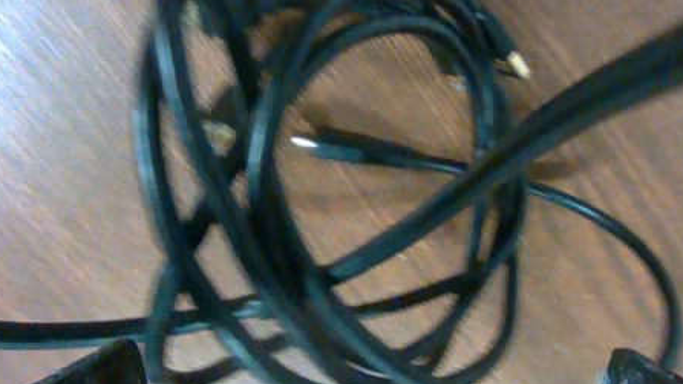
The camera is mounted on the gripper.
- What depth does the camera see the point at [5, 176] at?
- 195 millimetres
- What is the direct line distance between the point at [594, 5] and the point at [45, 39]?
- 219 millimetres
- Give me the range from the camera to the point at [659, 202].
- 204 millimetres
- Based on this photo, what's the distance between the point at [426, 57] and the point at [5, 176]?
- 168 millimetres
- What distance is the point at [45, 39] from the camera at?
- 194 millimetres
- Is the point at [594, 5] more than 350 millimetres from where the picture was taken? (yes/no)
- no
